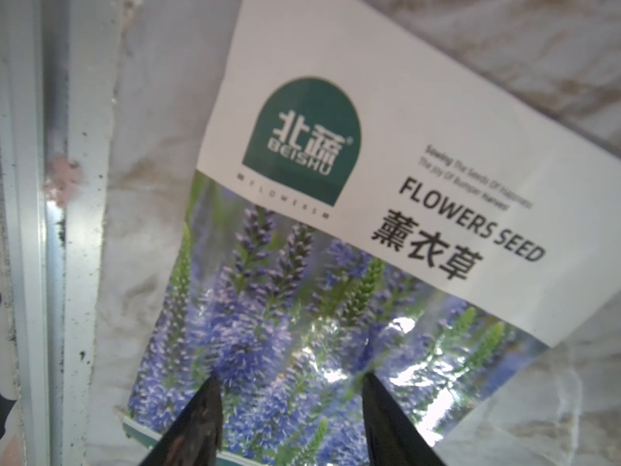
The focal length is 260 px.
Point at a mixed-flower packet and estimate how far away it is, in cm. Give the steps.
Location: (411, 231)
Edge pixels: (190, 197), (592, 312)
Span in the image = sqrt((592 - 190)**2 + (312 - 197)**2) = 418 px
True span ~ 11.5 cm
Distance from the camera = focal length * true span / span in the image = 260 * 11.5 / 418 = 7.2 cm
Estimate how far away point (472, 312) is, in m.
0.077
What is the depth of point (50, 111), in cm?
8.2
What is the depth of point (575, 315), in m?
0.074
